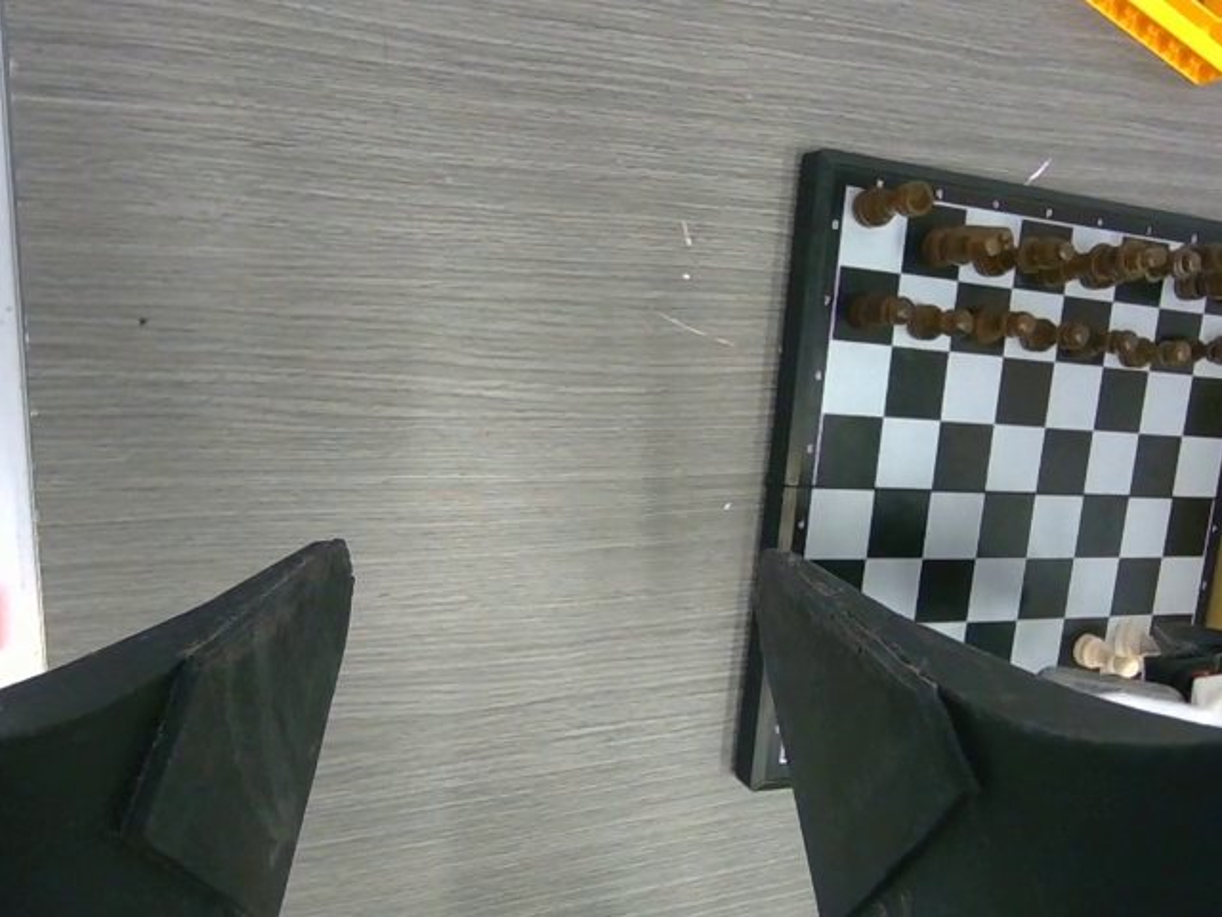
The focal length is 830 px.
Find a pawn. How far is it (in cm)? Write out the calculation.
Location: (905, 201)
Endpoints: (853, 210), (933, 198)
Apparent span = √((933 − 853)² + (210 − 198)²) = 81 px
True span ≈ 3.3 cm
Distance = focal length × true span / apparent span = 830 × 3.3 / 81 = 33.8 cm
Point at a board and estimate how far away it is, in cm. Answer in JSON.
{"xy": [1001, 476], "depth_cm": 39.4}
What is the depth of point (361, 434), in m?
0.317
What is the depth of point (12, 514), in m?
0.286
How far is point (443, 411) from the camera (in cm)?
32.5
